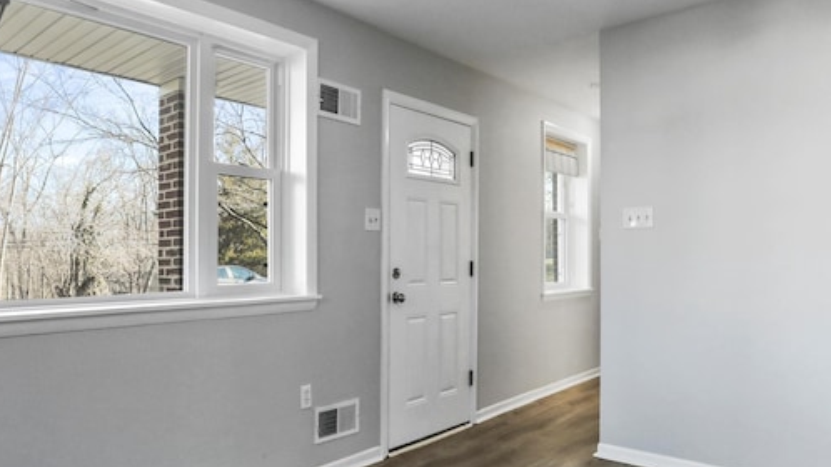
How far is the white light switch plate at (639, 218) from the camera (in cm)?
344.1
